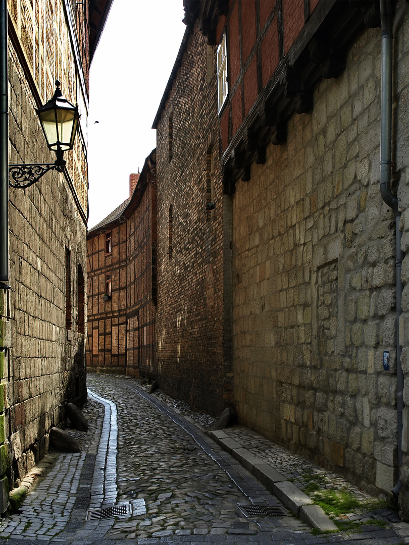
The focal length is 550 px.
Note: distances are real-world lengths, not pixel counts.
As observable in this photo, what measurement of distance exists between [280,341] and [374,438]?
2640 mm

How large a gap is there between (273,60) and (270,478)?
4.75m

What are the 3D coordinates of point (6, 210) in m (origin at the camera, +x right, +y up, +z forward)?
(-1.61, 0.51, 4.47)

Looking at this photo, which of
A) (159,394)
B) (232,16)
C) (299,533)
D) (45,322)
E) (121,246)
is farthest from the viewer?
(121,246)

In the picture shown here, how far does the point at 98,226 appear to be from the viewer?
96.6 ft

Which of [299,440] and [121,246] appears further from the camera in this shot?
[121,246]

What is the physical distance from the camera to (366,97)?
450 centimetres

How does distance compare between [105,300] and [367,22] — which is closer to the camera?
[367,22]

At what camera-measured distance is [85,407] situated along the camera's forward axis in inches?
462

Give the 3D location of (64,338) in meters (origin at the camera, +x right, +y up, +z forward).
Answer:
(-2.32, -1.09, 9.08)

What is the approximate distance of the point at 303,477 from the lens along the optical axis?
4.98m

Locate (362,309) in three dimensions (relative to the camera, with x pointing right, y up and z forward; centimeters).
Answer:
(128, -30, 446)

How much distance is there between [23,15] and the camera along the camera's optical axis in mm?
6016

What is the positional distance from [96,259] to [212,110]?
20701mm

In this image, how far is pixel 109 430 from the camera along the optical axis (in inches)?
357

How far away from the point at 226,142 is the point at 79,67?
5192mm

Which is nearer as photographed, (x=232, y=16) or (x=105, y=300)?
(x=232, y=16)

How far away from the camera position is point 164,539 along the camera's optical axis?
149 inches

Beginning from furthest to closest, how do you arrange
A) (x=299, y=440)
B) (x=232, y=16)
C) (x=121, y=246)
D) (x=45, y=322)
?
(x=121, y=246) → (x=232, y=16) → (x=45, y=322) → (x=299, y=440)

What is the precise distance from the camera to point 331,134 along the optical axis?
528 centimetres

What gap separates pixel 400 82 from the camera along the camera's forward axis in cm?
388

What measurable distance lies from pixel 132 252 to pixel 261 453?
63.2 feet

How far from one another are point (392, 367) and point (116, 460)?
3929mm
